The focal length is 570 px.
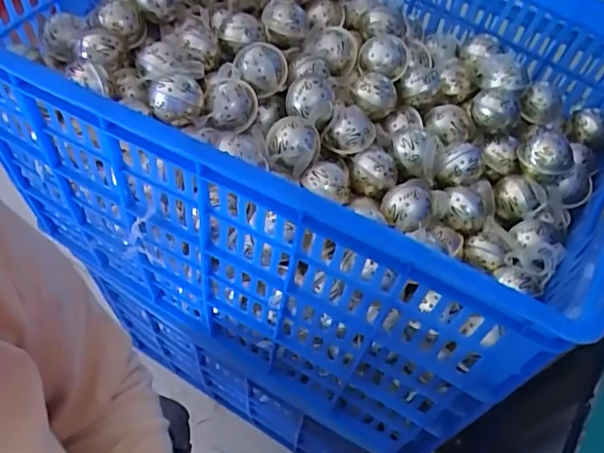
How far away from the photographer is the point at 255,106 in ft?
2.079

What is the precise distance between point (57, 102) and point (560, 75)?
618 millimetres

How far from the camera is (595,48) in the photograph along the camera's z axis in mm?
711

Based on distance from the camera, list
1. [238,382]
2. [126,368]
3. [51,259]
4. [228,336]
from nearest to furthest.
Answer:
[51,259] < [126,368] < [228,336] < [238,382]

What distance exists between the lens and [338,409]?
0.728m

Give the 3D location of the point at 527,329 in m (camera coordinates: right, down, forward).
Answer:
(0.169, 0.077, 0.425)

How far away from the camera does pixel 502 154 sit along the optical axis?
0.667m

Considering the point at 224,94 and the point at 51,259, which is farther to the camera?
the point at 224,94

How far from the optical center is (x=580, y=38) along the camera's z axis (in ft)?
2.351

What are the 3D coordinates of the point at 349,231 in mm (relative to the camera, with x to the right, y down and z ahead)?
(37, 4, 442)

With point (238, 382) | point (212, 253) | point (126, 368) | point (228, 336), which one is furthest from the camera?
point (238, 382)

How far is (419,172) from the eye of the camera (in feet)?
2.114

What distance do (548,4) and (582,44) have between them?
0.068 meters

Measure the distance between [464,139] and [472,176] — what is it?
0.183 ft

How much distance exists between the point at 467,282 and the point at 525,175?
0.284 meters

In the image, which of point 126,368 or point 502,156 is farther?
point 502,156

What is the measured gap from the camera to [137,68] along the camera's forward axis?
0.631 metres

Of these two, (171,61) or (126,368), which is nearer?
(126,368)

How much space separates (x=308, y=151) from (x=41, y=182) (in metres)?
0.338

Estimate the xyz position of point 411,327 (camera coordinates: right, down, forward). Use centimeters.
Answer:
(10.1, 9.4, 52.4)

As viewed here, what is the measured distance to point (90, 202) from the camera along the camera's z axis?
0.663 metres

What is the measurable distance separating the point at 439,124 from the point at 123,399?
47.8 centimetres

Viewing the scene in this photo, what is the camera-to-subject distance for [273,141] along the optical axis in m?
0.617
